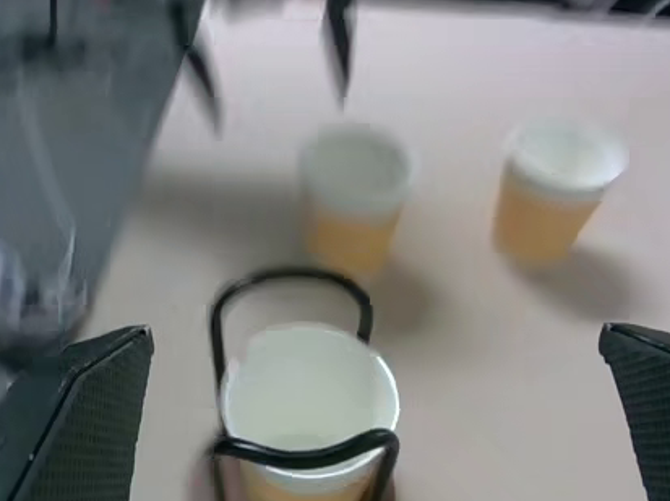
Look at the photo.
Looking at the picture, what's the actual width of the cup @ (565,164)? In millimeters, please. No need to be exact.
The width across the cup @ (565,164) works out to 66 millimetres.

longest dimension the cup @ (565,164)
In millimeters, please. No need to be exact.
The object referred to as the cup @ (565,164) is roughly 101 millimetres long.

